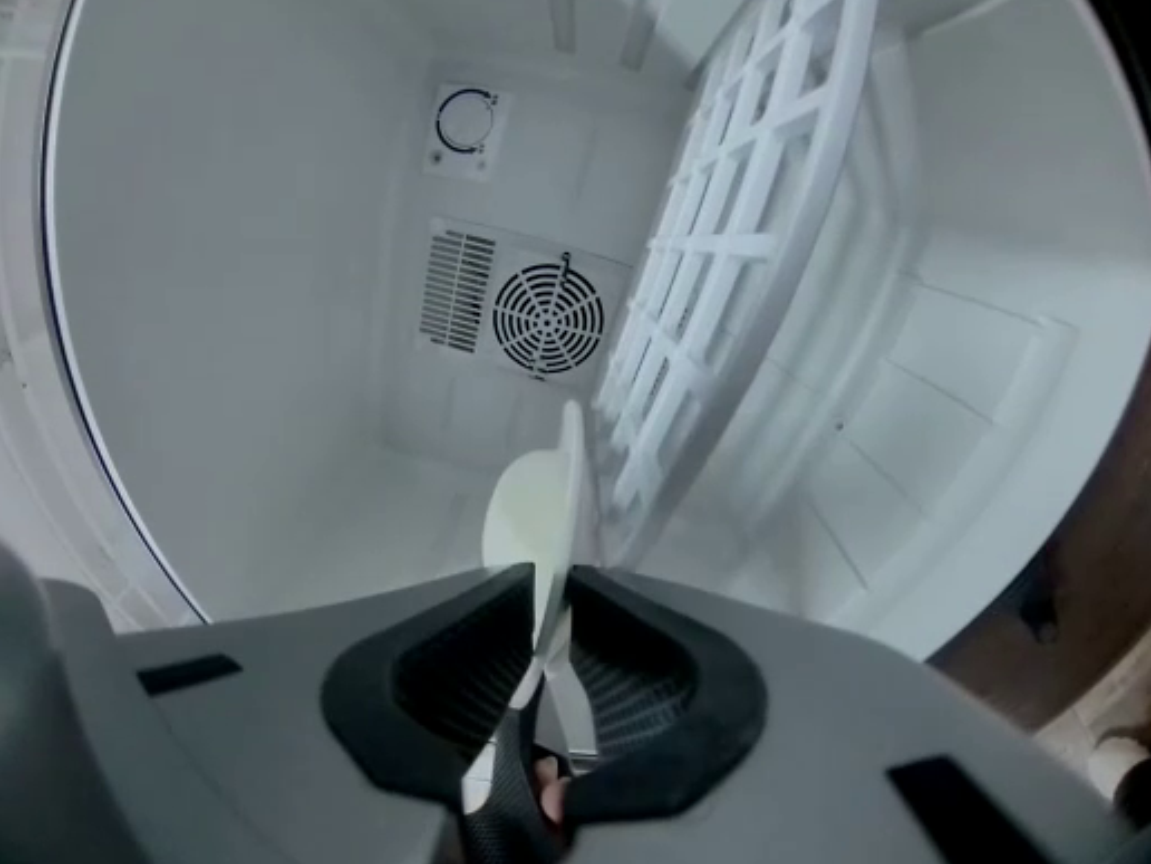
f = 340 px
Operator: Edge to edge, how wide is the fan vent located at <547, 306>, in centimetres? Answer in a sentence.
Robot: To fit around the fan vent located at <547, 306>, the fingers should spread 7.9 cm.
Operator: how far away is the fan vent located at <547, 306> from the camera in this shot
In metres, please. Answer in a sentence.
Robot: The estimated depth of the fan vent located at <547, 306> from the camera is 0.234 m.
